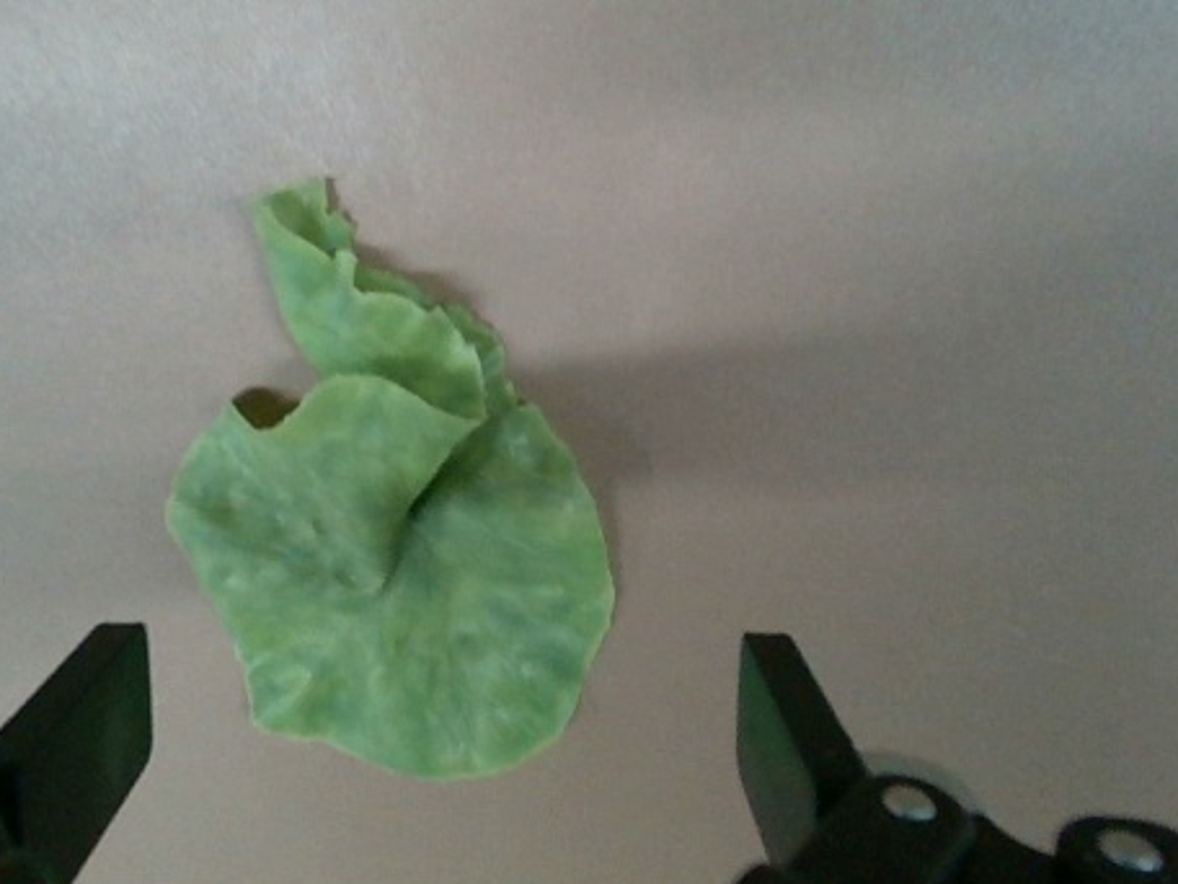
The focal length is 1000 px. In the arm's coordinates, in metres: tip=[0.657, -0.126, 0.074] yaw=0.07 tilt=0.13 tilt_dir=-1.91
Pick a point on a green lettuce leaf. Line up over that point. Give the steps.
Green lettuce leaf: at (393, 544)
Spot straight below the gripper: (480, 506)
Gap right in the image: about -0.021 m
Gap up in the image: about -0.010 m
Image right, in the arm's axes = (cos(yaw), sin(yaw)) = (cos(0.07), sin(0.07)) = (0.998, 0.070)
Image up, in the arm's axes = (-sin(yaw), cos(yaw)) = (-0.070, 0.998)
Move = gap right * image right + gap up * image up = -0.021 * (0.998, 0.070) + (-0.010) * (-0.070, 0.998) = (-0.020, -0.011) m
Goal = tip + move = (0.657, -0.126) + (-0.020, -0.011) = (0.637, -0.137) m
Length of the move = sqrt((-0.020)^2 + (-0.011)^2) = 0.023 m
Lined up before the move (within 0.02 m)? 0.023 >= 0.02, so no
